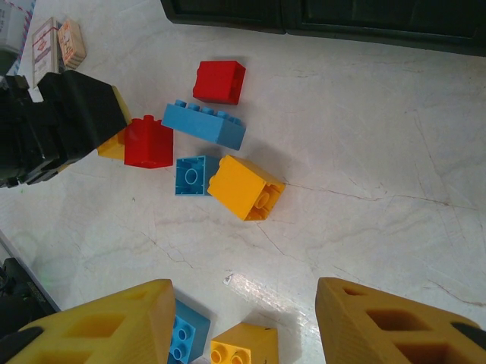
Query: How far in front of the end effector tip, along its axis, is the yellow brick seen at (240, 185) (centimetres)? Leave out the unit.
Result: 11.5
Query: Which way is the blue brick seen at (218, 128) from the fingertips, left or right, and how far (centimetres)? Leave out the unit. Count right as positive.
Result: -1.8
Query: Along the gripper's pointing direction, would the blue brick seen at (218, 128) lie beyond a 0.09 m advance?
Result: Yes.
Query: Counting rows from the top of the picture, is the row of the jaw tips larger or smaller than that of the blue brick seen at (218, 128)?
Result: Larger.
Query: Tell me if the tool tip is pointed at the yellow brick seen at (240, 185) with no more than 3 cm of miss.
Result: Yes.
